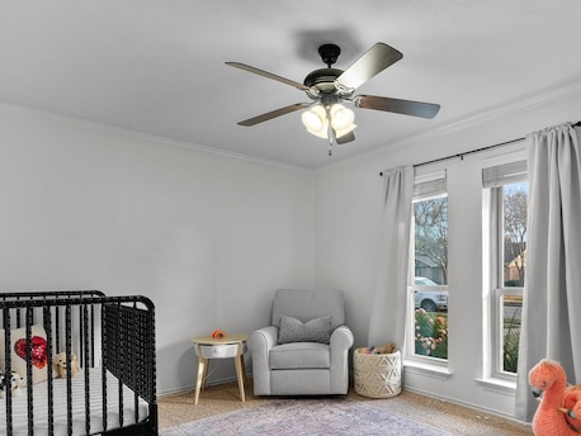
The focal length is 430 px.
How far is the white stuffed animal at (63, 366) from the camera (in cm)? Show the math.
Edges: (52, 367), (80, 367)
Physical size ≈ 18.8 cm
Size in pixels = 80 - 52 = 28 px
Distance from the camera = focal length · physical size / size in pixels = 430 · 18.8 / 28 = 288.7 cm
